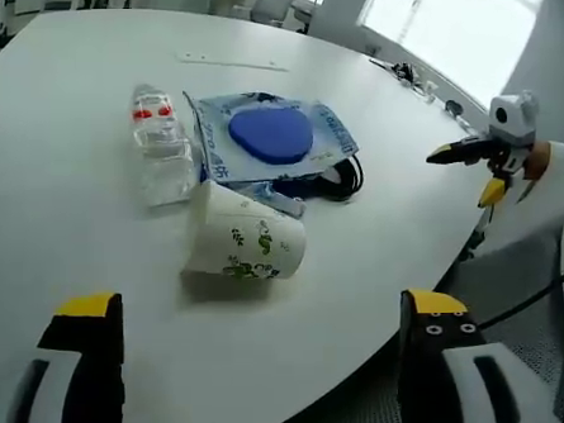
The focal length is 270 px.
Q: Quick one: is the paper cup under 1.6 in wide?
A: no
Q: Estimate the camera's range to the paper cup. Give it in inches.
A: 7.3
